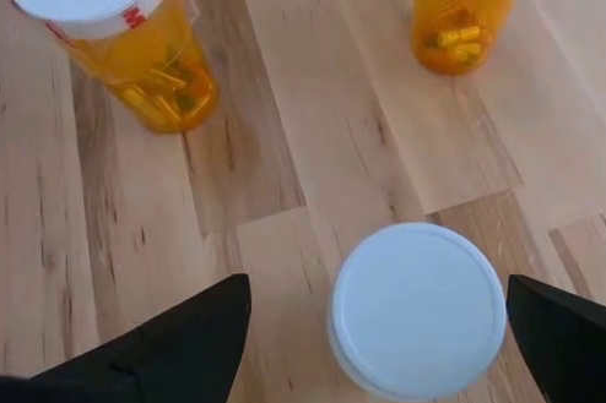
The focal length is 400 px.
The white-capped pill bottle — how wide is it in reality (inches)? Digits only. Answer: 1.4
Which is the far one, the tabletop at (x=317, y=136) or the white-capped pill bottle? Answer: tabletop
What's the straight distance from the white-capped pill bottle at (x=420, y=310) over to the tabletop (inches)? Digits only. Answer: 4.4
